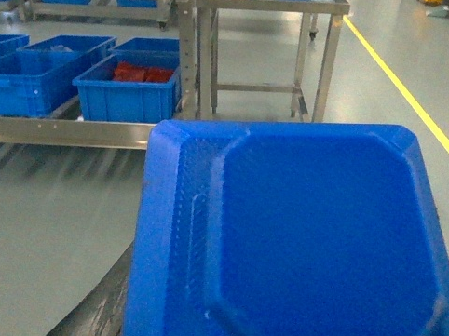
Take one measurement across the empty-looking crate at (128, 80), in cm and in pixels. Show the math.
Physical size ≈ 36.8 cm
Opposite edges: (74, 80), (179, 80)
Size in pixels = 179 − 74 = 105 px
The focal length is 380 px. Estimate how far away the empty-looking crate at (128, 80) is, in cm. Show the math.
Depth = focal length × physical size / size in pixels = 380 × 36.8 / 105 = 133.2 cm
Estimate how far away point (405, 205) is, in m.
0.064
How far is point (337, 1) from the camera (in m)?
1.343
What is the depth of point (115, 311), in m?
0.067
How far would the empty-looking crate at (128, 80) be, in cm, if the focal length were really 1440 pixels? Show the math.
Depth = focal length × physical size / size in pixels = 1440 × 36.8 / 105 = 504.7 cm
